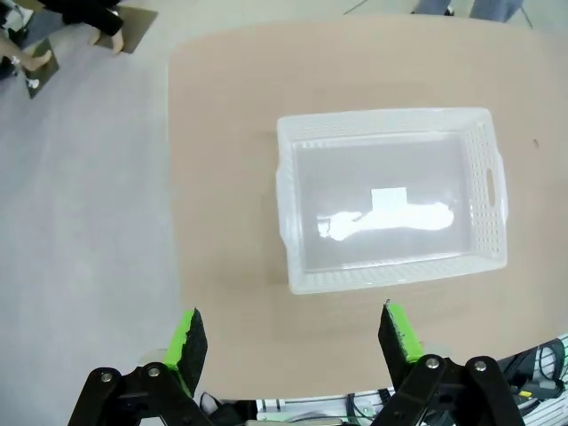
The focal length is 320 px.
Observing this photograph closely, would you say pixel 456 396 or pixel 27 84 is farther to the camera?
pixel 27 84

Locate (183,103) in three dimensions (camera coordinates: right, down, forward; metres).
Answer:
(-0.154, -0.175, 0.459)

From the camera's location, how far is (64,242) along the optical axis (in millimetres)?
1381

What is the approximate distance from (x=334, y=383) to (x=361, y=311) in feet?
0.40

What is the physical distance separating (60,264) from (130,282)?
46.6cm

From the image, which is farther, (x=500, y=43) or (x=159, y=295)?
(x=159, y=295)

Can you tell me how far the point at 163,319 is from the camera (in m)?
1.32

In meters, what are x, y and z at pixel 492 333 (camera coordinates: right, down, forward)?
(0.332, 0.185, 0.414)

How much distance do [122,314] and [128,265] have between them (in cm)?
24.5

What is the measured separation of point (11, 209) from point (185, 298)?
5.806 ft

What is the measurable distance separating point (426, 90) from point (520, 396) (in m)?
0.68

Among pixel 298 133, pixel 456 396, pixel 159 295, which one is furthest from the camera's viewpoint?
pixel 159 295

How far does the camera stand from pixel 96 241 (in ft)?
4.46

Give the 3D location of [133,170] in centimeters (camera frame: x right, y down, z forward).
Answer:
(-68.1, -21.1, 134.7)

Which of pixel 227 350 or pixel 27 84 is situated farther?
pixel 27 84

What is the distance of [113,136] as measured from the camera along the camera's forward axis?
4.471 feet

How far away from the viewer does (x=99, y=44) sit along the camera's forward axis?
138.9 centimetres

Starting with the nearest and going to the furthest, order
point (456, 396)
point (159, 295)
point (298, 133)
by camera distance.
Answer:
point (456, 396) < point (298, 133) < point (159, 295)

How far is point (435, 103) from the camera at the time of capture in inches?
16.77

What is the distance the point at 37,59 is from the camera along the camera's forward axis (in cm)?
139.9

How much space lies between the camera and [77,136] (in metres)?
1.38

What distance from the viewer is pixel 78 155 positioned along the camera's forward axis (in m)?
1.38
